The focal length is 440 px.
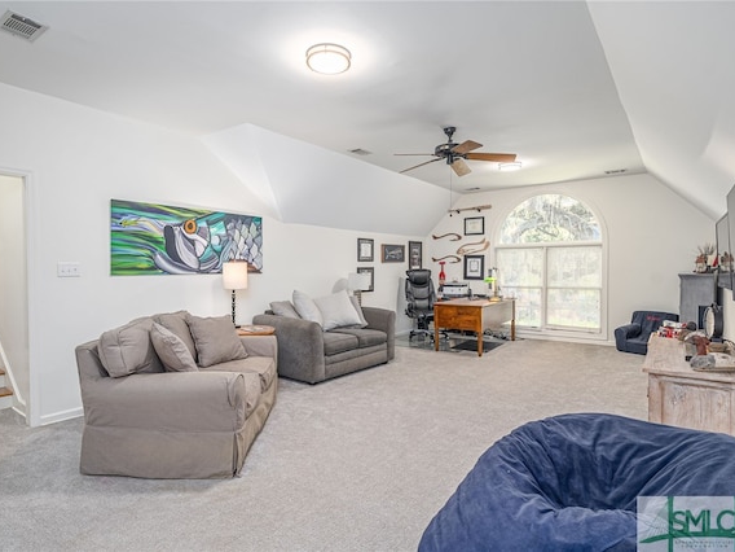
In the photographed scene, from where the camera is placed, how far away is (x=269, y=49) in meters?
2.67

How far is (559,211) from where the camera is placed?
23.6 feet

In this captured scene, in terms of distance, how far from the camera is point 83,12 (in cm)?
227

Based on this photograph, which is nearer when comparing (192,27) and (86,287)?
(192,27)

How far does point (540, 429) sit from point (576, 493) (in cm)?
24

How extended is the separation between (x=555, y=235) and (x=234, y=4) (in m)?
6.29

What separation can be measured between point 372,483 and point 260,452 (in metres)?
0.81

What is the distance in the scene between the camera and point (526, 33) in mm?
2557

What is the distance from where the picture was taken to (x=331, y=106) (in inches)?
144

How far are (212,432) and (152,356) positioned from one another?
69 cm

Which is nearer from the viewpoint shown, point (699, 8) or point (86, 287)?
point (699, 8)

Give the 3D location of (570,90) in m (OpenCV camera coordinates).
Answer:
(1.54, -1.42, 3.39)

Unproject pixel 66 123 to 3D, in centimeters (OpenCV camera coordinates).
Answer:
(-244, -123, 348)

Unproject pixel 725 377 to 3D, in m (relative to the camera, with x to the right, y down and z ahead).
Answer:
(1.86, 0.53, 2.33)

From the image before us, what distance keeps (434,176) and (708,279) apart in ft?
11.9

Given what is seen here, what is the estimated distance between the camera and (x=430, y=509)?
87.7 inches

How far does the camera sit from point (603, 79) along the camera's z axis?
10.5 feet

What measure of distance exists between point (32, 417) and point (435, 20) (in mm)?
3943

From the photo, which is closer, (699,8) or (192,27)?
(699,8)

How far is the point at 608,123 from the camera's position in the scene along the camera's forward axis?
4157 mm

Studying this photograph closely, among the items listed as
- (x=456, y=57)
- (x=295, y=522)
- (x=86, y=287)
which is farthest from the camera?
(x=86, y=287)

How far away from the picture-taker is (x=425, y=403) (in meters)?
3.90

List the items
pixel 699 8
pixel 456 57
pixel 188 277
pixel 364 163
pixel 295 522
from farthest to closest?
1. pixel 364 163
2. pixel 188 277
3. pixel 456 57
4. pixel 295 522
5. pixel 699 8
